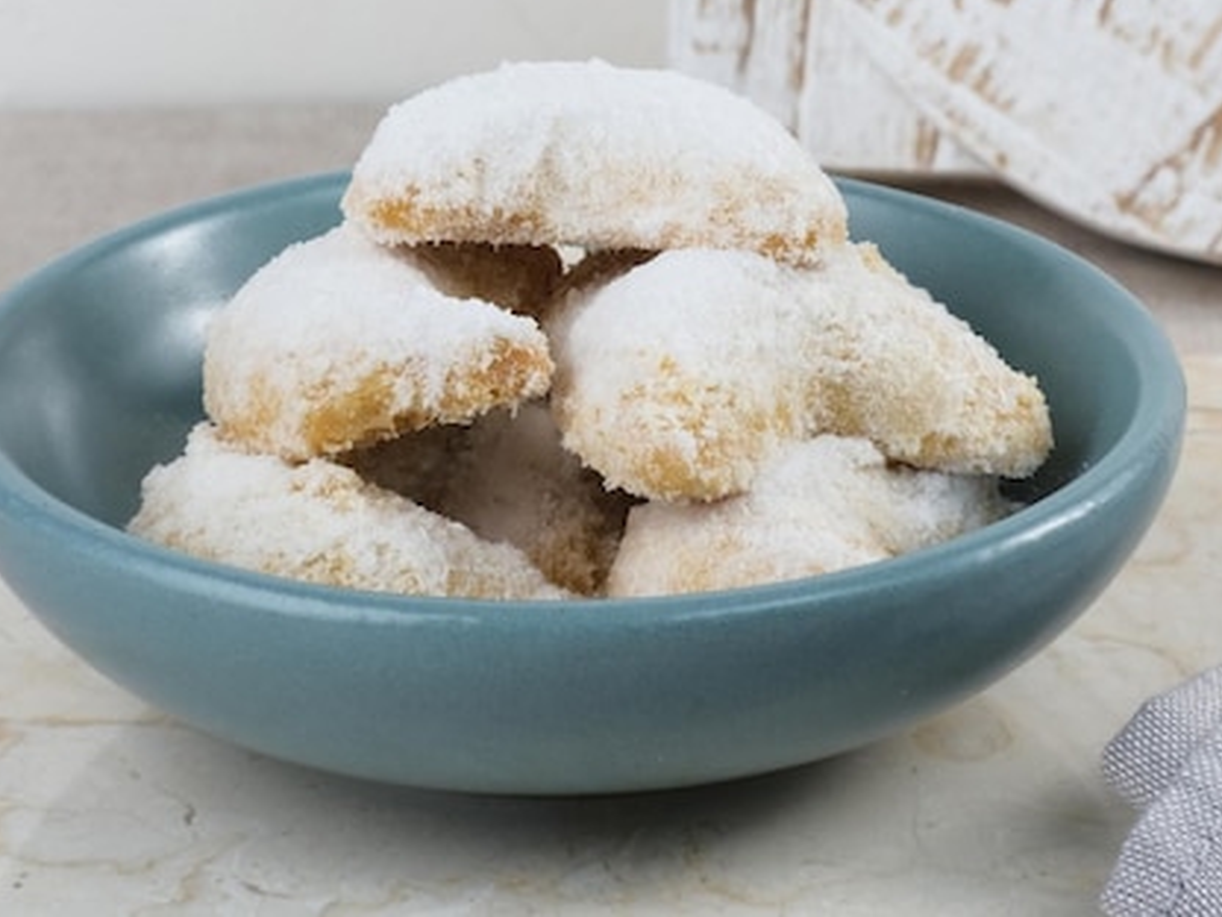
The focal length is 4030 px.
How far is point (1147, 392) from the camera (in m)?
0.530
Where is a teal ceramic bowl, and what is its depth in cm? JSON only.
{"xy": [530, 662], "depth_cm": 47.1}
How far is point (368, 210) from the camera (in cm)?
52.9
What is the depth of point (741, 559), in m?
0.496
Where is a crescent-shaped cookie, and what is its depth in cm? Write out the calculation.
Position in the image: (591, 163)
Edge pixels: (362, 157), (838, 192)
Apparent size = sqrt((838 - 362)**2 + (192 - 157)**2) = 477 px
Actual size ~ 6.3 cm
Depth = focal length * actual size / apparent size = 4030 * 6.3 / 477 = 53.2 cm
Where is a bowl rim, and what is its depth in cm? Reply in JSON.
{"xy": [650, 612], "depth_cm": 47.1}
